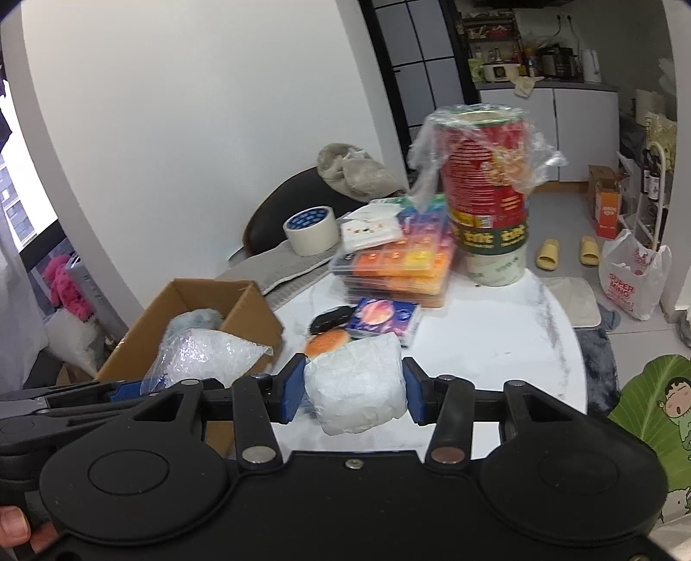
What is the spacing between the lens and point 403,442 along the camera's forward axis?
25.3 cm

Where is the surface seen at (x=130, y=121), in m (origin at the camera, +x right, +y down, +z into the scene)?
(-0.569, -0.415, 0.588)

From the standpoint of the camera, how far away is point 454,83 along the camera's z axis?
6.700 ft

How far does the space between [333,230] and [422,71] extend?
2.26m

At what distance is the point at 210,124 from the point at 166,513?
3.494ft

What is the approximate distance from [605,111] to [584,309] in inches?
54.00

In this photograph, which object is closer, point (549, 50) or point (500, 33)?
point (549, 50)

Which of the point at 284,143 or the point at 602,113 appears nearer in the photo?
the point at 284,143

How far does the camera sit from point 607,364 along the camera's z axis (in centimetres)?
85.8

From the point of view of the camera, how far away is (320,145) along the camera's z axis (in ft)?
3.04

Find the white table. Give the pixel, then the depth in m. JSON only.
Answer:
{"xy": [497, 345], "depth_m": 0.303}

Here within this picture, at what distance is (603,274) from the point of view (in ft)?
3.41

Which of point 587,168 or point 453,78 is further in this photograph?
point 453,78

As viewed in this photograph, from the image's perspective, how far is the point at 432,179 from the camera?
0.996ft

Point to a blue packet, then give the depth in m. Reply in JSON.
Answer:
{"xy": [385, 322], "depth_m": 0.343}

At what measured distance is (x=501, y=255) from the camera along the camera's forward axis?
0.34 metres

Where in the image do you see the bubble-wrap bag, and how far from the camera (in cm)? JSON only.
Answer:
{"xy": [203, 358], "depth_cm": 17.6}

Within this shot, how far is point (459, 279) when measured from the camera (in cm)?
39.8

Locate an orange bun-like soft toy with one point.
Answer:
(326, 342)

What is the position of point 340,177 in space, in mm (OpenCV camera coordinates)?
(-39, -301, 861)

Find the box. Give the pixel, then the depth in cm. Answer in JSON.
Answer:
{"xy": [242, 311], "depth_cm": 30.7}

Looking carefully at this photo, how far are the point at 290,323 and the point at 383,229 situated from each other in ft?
0.57
